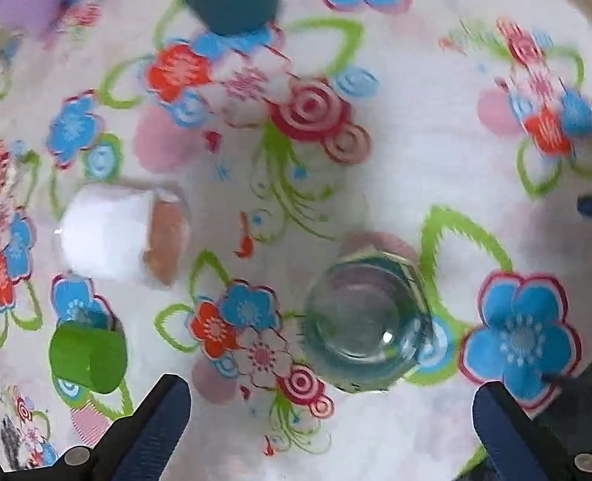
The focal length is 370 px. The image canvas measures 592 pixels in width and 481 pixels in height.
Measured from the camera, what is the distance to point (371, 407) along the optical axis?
22.3 centimetres

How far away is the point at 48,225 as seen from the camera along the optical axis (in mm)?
306

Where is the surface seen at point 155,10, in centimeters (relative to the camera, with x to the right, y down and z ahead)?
(-13.9, -22.4, 29.2)

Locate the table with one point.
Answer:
(416, 126)

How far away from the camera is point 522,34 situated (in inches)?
8.29

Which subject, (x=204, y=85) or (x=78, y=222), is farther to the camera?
(x=204, y=85)

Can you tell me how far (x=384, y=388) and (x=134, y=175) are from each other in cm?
24.2

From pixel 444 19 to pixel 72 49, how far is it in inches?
14.58

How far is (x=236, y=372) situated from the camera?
0.248 m

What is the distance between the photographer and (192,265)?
0.855 ft

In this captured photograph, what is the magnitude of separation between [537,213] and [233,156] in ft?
0.687

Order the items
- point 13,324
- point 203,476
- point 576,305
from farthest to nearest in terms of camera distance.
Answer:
1. point 13,324
2. point 203,476
3. point 576,305

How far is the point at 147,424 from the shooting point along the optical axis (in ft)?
0.274

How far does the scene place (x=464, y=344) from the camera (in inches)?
8.30

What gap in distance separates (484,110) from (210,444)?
31.2 cm

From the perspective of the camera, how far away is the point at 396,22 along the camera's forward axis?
235 mm

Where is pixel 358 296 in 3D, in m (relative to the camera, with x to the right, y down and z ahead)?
(0.027, 0.025, 0.160)
